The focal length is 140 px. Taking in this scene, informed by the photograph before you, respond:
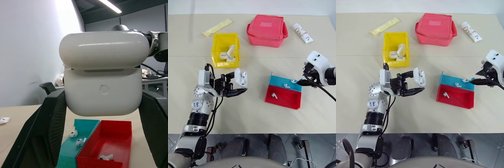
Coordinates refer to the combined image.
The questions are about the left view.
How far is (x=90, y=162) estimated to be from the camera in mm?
206

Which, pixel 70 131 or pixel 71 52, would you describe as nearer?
pixel 71 52

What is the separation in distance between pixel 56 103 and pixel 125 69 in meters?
0.046

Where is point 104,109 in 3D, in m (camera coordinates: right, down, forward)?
(0.013, 0.016, 0.087)

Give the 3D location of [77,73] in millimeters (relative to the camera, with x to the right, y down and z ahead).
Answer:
(-4, -7, 85)

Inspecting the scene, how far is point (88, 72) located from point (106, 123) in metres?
0.288

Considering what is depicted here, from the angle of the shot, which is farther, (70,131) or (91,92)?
(70,131)

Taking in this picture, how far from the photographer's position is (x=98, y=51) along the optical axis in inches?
2.87

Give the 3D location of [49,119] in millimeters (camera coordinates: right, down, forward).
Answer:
(-16, 17, 65)

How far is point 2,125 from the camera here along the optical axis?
0.540m

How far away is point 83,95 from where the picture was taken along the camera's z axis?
0.087m

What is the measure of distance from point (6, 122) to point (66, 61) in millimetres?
578

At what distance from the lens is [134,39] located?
72 millimetres

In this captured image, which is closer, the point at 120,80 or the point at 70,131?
the point at 120,80

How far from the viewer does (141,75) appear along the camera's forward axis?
0.280ft

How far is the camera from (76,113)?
0.303 feet

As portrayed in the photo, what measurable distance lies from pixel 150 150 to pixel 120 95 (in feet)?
0.115

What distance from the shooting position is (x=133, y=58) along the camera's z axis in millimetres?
74

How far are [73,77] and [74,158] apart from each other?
181 millimetres

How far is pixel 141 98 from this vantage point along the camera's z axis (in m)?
0.087
